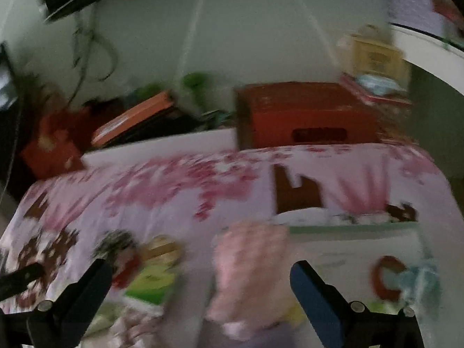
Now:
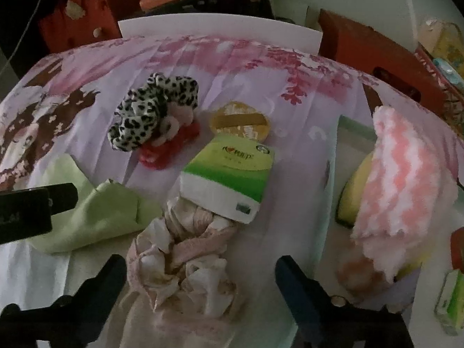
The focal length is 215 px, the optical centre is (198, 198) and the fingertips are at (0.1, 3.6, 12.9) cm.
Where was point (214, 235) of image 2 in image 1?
[145, 324]
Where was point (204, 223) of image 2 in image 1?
[140, 318]
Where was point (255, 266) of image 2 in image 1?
[174, 336]
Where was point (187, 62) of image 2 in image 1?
[132, 199]
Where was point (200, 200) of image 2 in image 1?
[136, 308]
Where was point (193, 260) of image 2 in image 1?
[137, 336]
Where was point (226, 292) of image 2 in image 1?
out of view
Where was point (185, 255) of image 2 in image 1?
[134, 334]
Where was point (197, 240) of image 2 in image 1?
[138, 326]
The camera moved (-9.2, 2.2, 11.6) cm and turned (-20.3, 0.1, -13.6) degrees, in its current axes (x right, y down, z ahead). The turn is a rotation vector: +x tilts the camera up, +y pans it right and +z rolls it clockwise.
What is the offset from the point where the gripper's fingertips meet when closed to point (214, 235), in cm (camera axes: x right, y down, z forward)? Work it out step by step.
In image 1: (145, 324)
Lens distortion: too large to triangulate
Depth by eye ≈ 12.2 cm
Right of the camera = (x - centre x) × depth / focal length = (214 - 198) × 12.2 / 215 = 0.9 cm
Down from the camera = (y - centre y) × depth / focal length = (235 - 198) × 12.2 / 215 = 2.1 cm
Offset = (right, down, depth) - fingertips = (0.9, 2.1, 12.2) - (0.1, 3.6, 12.9) = (0.8, -1.5, -0.7) cm
If I closed now, would that point be between the fingertips? maybe
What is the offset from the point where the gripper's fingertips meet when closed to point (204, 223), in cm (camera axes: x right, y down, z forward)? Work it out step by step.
In image 1: (140, 318)
Lens distortion: too large to triangulate
Depth by eye ≈ 12.7 cm
Right of the camera = (x - centre x) × depth / focal length = (204 - 198) × 12.7 / 215 = 0.4 cm
Down from the camera = (y - centre y) × depth / focal length = (223 - 198) × 12.7 / 215 = 1.5 cm
Offset = (right, down, depth) - fingertips = (0.4, 1.5, 12.7) - (0.1, 3.6, 12.9) = (0.3, -2.1, -0.2) cm
If I closed now, would that point be between the fingertips? no
